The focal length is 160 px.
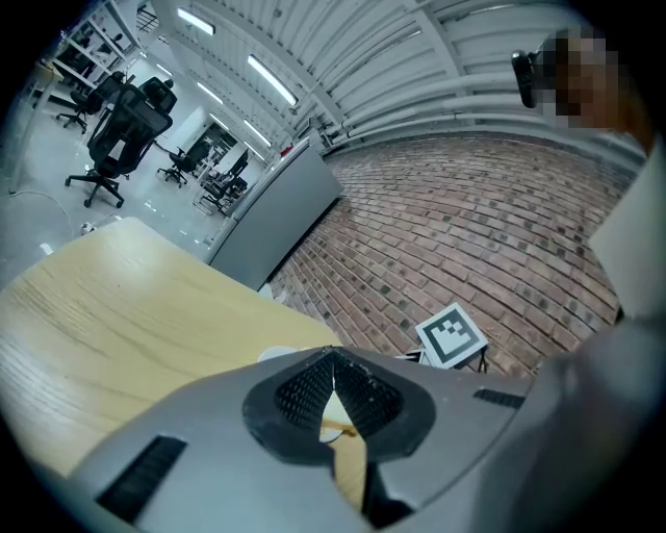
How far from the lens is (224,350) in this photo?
171 mm

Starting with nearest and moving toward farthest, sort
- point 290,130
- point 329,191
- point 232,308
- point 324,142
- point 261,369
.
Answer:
point 261,369 < point 232,308 < point 329,191 < point 324,142 < point 290,130

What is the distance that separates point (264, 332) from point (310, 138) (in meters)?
3.929

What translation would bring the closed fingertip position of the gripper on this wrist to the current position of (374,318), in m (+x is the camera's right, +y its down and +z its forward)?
(0.177, 0.174, 0.561)

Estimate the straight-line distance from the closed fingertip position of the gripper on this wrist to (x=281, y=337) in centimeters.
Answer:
23.3

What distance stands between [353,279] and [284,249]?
79.2cm

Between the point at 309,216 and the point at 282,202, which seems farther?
the point at 309,216

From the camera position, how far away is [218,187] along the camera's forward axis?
3035mm

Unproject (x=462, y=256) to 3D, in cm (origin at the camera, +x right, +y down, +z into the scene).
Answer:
(53.9, -4.4, 54.4)

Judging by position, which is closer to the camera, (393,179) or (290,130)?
(393,179)

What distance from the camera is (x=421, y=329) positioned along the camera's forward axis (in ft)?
0.578

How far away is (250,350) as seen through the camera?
0.206m

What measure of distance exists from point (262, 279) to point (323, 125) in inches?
126.67

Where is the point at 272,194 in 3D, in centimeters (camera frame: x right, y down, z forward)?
(-47.5, -57.5, 112.5)

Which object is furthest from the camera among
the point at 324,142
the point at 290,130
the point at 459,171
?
the point at 290,130

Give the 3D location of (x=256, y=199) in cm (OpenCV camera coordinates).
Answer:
(-59.0, -52.7, 109.4)

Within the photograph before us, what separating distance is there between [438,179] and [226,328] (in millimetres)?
1231

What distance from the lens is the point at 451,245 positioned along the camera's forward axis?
0.598 m

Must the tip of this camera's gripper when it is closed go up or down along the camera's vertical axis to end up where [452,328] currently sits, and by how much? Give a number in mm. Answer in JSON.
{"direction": "down", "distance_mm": 20}

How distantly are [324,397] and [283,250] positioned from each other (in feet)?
4.529

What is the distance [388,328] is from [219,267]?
1.340m

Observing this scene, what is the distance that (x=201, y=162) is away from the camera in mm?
2938

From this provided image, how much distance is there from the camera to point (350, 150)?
7.569 feet

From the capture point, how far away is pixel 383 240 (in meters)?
0.863

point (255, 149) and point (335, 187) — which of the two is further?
point (255, 149)

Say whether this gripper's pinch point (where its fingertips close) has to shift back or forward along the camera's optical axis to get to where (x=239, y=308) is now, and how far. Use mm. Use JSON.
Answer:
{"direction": "forward", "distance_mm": 161}

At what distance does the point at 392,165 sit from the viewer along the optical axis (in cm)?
123.1
